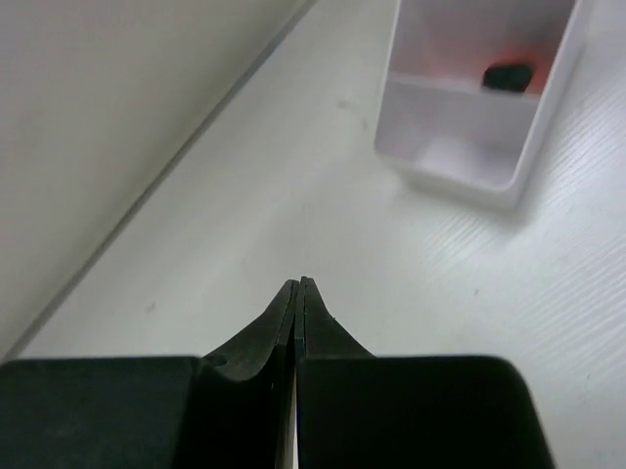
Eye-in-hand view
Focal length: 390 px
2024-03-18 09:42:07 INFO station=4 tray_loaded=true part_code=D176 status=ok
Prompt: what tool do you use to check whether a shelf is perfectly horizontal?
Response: a spirit level

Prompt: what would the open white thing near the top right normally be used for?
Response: it's normally used for holding and sorting small items.

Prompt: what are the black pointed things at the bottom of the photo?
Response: the gripper's fingers

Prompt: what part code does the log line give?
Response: D176

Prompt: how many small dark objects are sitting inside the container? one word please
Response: one

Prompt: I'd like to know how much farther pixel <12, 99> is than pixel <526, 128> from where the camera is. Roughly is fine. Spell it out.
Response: nine centimetres

